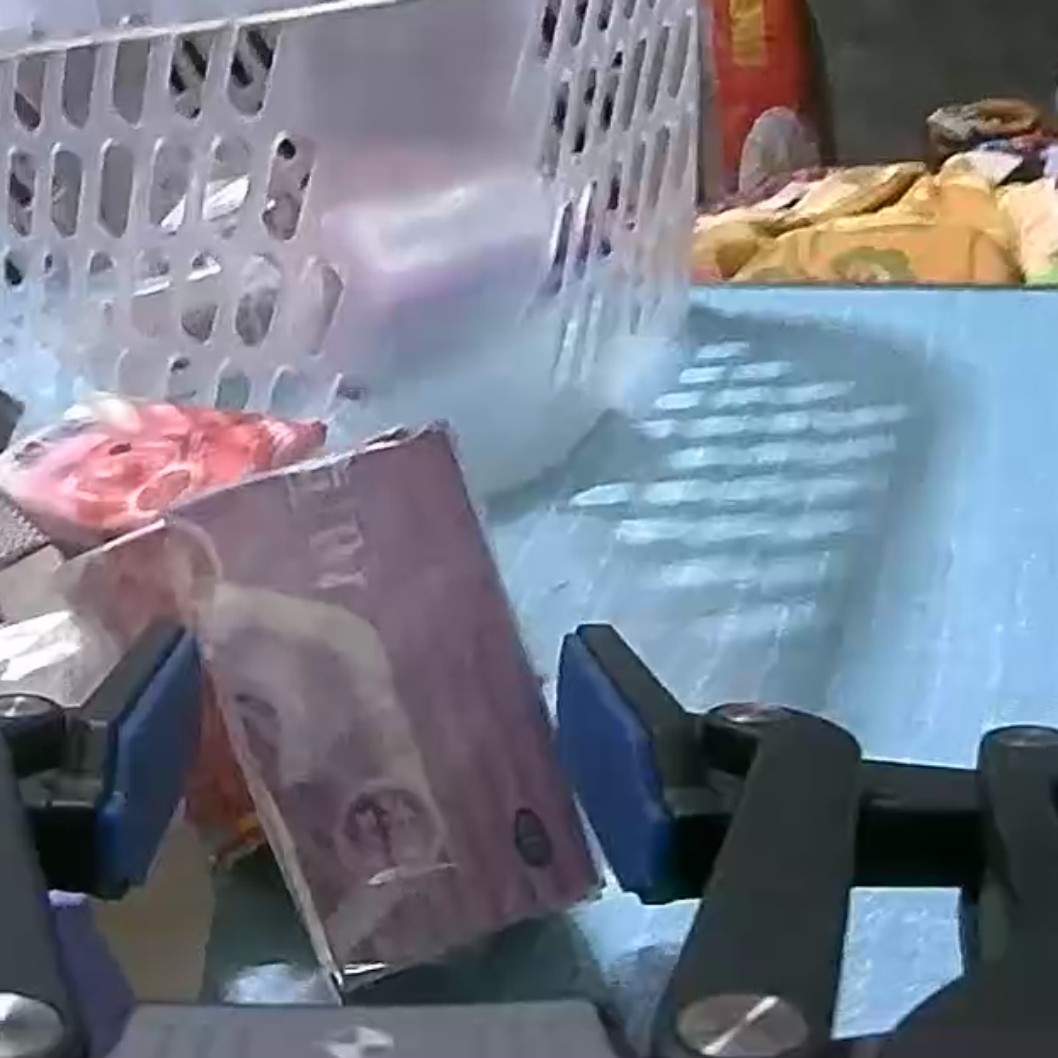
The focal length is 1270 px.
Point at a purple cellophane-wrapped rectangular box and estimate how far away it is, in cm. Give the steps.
Location: (351, 611)
Edge pixels: (289, 469), (471, 942)
Apparent span = √((471 − 289)² + (942 − 469)²) = 507 px
True span ≈ 5.6 cm
Distance = focal length × true span ÷ apparent span = 1270 × 5.6 ÷ 507 = 14.0 cm
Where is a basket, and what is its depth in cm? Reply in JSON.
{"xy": [378, 157], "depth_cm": 24.7}
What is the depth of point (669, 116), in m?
0.326
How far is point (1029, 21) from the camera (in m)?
2.306
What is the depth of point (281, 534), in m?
0.138
